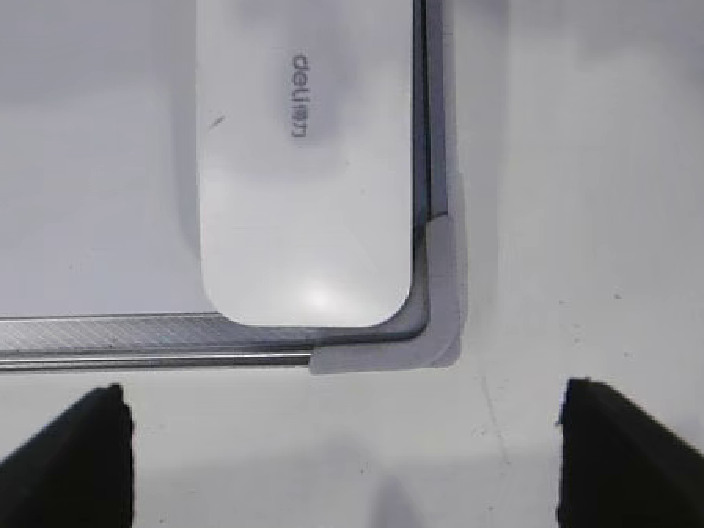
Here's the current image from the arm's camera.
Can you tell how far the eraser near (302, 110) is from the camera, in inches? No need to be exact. 8 in
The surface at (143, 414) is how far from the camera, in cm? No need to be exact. 27 cm
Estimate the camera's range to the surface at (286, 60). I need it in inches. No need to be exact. 9 in
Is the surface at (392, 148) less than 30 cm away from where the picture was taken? yes
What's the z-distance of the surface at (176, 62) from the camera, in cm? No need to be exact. 25 cm
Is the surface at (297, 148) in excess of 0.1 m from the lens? yes
